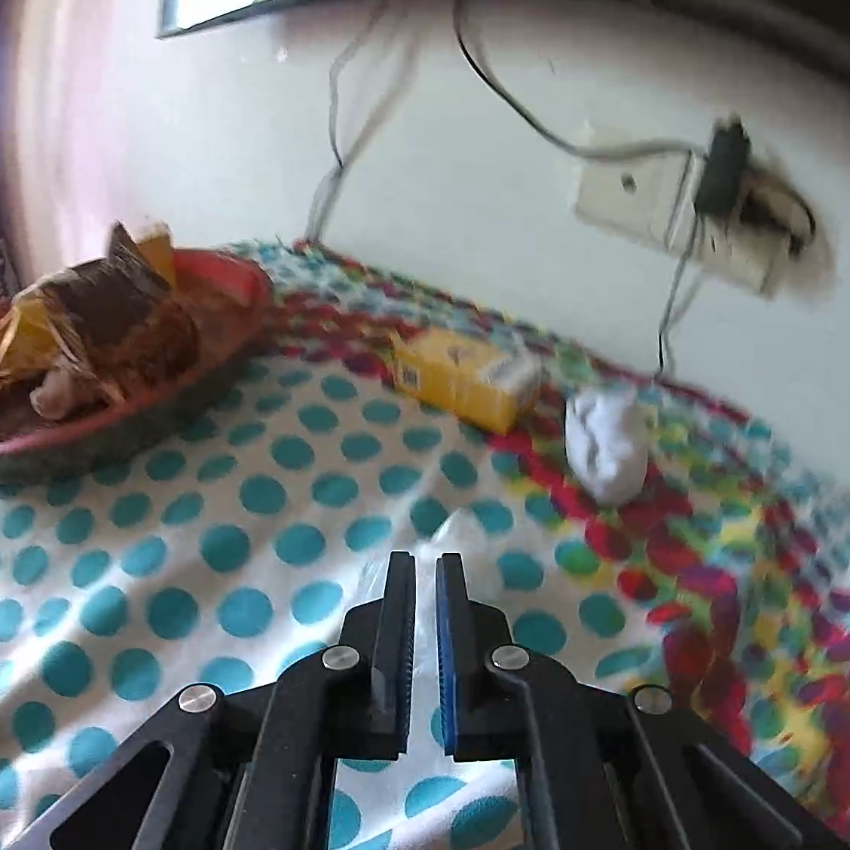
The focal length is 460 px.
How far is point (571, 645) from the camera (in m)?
0.184
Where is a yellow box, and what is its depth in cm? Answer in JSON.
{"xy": [450, 370], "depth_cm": 28.2}
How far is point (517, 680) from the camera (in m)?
0.072
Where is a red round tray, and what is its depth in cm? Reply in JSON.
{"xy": [102, 438], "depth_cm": 20.7}
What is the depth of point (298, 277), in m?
0.453
